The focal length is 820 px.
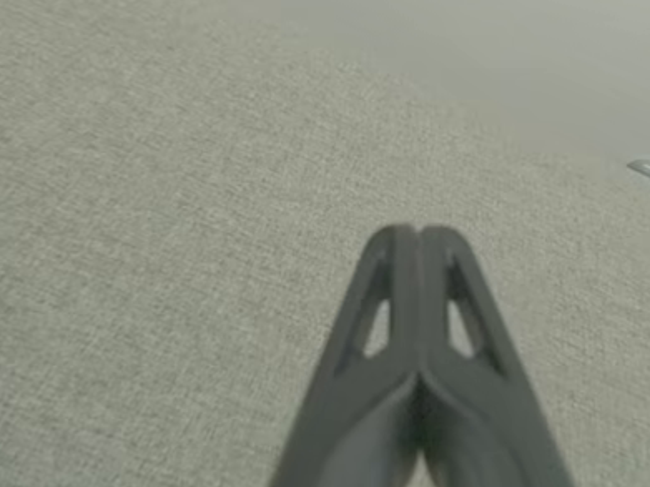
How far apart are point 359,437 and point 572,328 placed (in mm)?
248

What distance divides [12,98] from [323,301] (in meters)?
0.136

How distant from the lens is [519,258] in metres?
0.327

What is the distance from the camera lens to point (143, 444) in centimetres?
22.3

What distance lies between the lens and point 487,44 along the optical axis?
72.0 cm

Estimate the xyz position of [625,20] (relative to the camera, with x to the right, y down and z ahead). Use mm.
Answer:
(260, -194, 671)

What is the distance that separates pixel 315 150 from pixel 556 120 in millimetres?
459

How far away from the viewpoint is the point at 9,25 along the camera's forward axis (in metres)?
0.345

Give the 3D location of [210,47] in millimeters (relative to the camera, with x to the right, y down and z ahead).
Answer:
(-53, -93, 389)

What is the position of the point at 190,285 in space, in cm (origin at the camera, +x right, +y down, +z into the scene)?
(-4.1, 1.2, 26.6)

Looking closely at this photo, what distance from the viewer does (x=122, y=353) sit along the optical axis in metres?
0.241

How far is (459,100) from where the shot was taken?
1.432 feet

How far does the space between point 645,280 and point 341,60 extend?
0.640 feet

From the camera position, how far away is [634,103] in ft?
2.343

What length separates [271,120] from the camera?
352mm

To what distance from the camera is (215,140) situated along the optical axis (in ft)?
1.067
